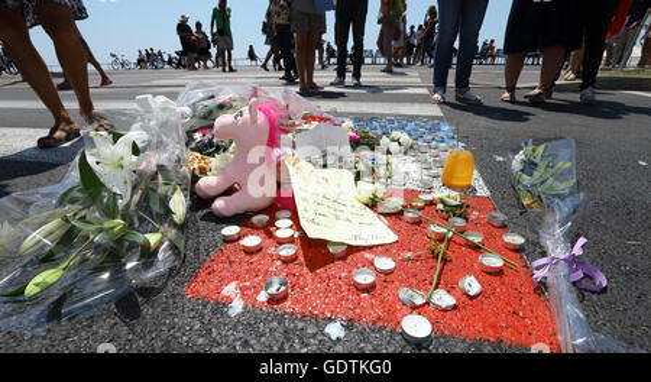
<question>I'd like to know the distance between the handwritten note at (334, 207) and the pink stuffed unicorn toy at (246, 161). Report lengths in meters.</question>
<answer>distance from the handwritten note at (334, 207) to the pink stuffed unicorn toy at (246, 161) is roughly 0.208 m</answer>
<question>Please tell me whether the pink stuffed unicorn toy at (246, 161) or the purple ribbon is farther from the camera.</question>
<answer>Comparing the purple ribbon and the pink stuffed unicorn toy at (246, 161), the more distant object is the pink stuffed unicorn toy.</answer>
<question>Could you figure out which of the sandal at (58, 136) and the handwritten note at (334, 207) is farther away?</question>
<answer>In this photo, of the sandal at (58, 136) and the handwritten note at (334, 207), the more distant one is the sandal.</answer>
